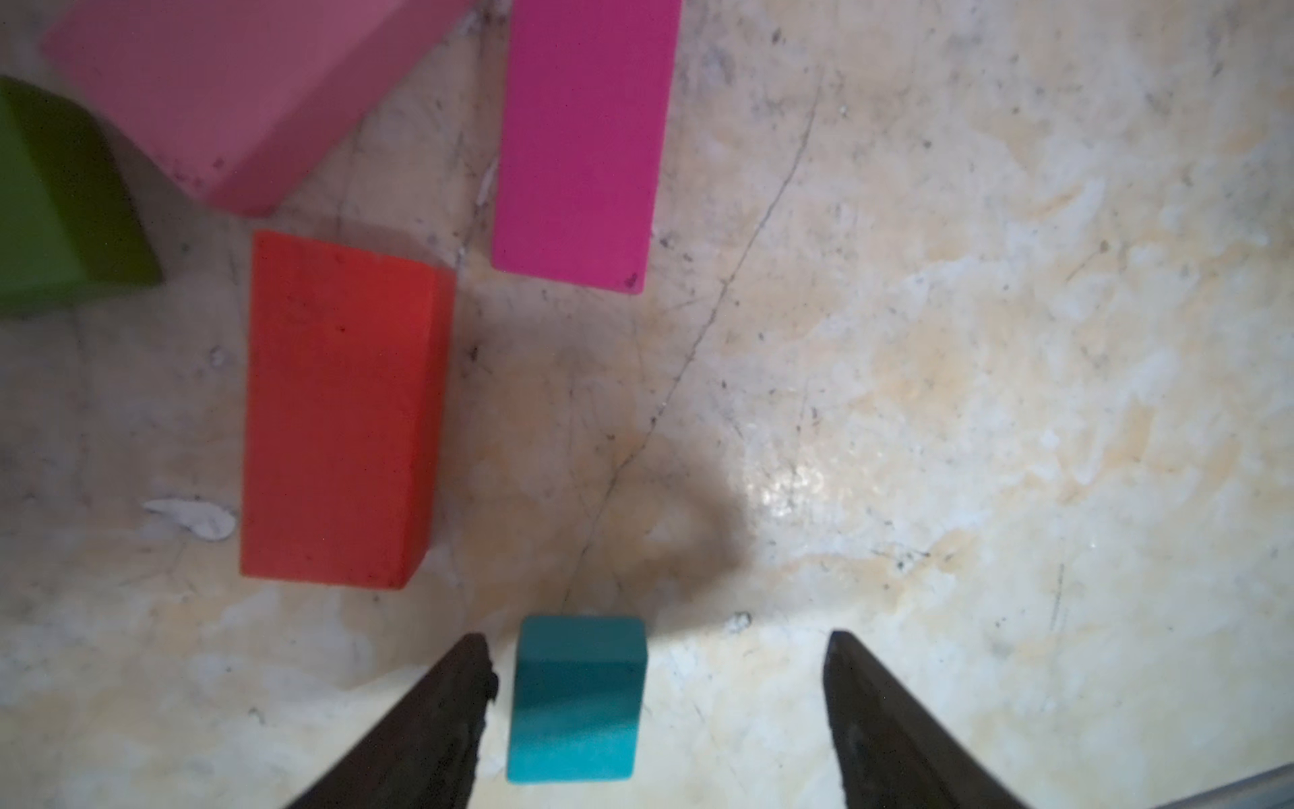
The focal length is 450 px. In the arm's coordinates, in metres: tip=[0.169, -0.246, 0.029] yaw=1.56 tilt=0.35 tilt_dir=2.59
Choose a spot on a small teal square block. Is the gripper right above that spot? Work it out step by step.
Small teal square block: pixel (575, 701)
Going straight down, the gripper lands at: (636, 596)
Offset right in the image ≈ -0.016 m
Offset up in the image ≈ -0.014 m
Image right, in the arm's axes = (cos(yaw), sin(yaw)) = (cos(1.56), sin(1.56)) = (0.011, 1.000)
Image up, in the arm's axes = (-sin(yaw), cos(yaw)) = (-1.000, 0.011)
Move = offset right · image right + offset up · image up = -0.016 · (0.011, 1.000) + (-0.014) · (-1.000, 0.011) = (0.014, -0.016) m
Goal = tip + move = (0.169, -0.246) + (0.014, -0.016) = (0.183, -0.262) m
Length of the move = √(0.014² + (-0.016)²) = 0.021 m
Lined up (within 0.02 m)? 0.021 ≥ 0.02, so no
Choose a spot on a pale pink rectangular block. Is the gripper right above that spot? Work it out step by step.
Pale pink rectangular block: pixel (230, 90)
Going straight down, the gripper lands at: (636, 596)
Offset right in the image ≈ -0.066 m
Offset up in the image ≈ 0.098 m
Image right, in the arm's axes = (cos(yaw), sin(yaw)) = (cos(1.56), sin(1.56)) = (0.011, 1.000)
Image up, in the arm's axes = (-sin(yaw), cos(yaw)) = (-1.000, 0.011)
Move = offset right · image right + offset up · image up = -0.066 · (0.011, 1.000) + 0.098 · (-1.000, 0.011) = (-0.099, -0.065) m
Goal = tip + move = (0.169, -0.246) + (-0.099, -0.065) = (0.070, -0.311) m
Length of the move = √((-0.099)² + (-0.065)²) = 0.118 m
Lined up (within 0.02 m)? 0.118 ≥ 0.02, so no
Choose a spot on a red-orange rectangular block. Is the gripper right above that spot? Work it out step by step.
Red-orange rectangular block: pixel (344, 414)
Going straight down, the gripper lands at: (636, 596)
Offset right in the image ≈ -0.056 m
Offset up in the image ≈ 0.049 m
Image right, in the arm's axes = (cos(yaw), sin(yaw)) = (cos(1.56), sin(1.56)) = (0.011, 1.000)
Image up, in the arm's axes = (-sin(yaw), cos(yaw)) = (-1.000, 0.011)
Move = offset right · image right + offset up · image up = -0.056 · (0.011, 1.000) + 0.049 · (-1.000, 0.011) = (-0.050, -0.055) m
Goal = tip + move = (0.169, -0.246) + (-0.050, -0.055) = (0.119, -0.301) m
Length of the move = √((-0.050)² + (-0.055)²) = 0.074 m
Lined up (within 0.02 m)? 0.074 ≥ 0.02, so no
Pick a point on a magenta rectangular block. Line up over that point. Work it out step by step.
Magenta rectangular block: pixel (581, 140)
Going straight down, the gripper lands at: (636, 596)
Offset right in the image ≈ -0.012 m
Offset up in the image ≈ 0.095 m
Image right, in the arm's axes = (cos(yaw), sin(yaw)) = (cos(1.56), sin(1.56)) = (0.011, 1.000)
Image up, in the arm's axes = (-sin(yaw), cos(yaw)) = (-1.000, 0.011)
Move = offset right · image right + offset up · image up = -0.012 · (0.011, 1.000) + 0.095 · (-1.000, 0.011) = (-0.095, -0.011) m
Goal = tip + move = (0.169, -0.246) + (-0.095, -0.011) = (0.074, -0.257) m
Length of the move = √((-0.095)² + (-0.011)²) = 0.096 m
Lined up before moving (within 0.02 m)? 0.096 ≥ 0.02, so no
